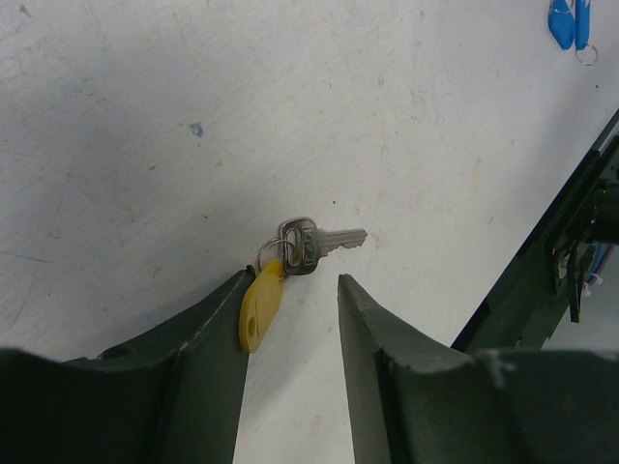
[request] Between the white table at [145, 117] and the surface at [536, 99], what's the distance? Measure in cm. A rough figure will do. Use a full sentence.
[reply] The 3D distance between the white table at [145, 117] and the surface at [536, 99] comes to 28 cm.
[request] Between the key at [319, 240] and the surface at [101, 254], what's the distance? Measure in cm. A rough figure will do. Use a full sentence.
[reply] The 3D distance between the key at [319, 240] and the surface at [101, 254] comes to 9 cm.
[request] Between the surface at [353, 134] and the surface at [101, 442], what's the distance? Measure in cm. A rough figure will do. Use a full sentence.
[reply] The 3D distance between the surface at [353, 134] and the surface at [101, 442] comes to 15 cm.
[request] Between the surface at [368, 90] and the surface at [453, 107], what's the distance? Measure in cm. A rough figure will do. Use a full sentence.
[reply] The 3D distance between the surface at [368, 90] and the surface at [453, 107] comes to 7 cm.
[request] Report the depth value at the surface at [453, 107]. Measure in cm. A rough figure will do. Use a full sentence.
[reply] The range from the camera to the surface at [453, 107] is 22 cm.
